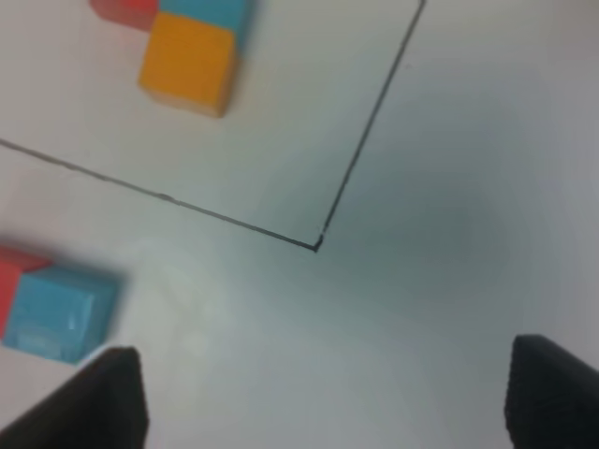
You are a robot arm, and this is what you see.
**Question:** For this image, determine the depth of the spot at pixel (x=22, y=372). (Unit: cm) Leave out the unit.
**Answer:** 33.0

**Question:** From the spot at pixel (x=394, y=431), how far is the spot at pixel (x=315, y=217)? (Unit: cm) Leave out the unit.
**Answer:** 13.6

**Question:** Please report the distance between the lens and the spot at pixel (x=356, y=217). (Unit: cm) Leave out the unit.
**Answer:** 33.9

**Question:** Need depth of the spot at pixel (x=119, y=189) from the camera. (Unit: cm) Leave out the unit.
**Answer:** 33.1

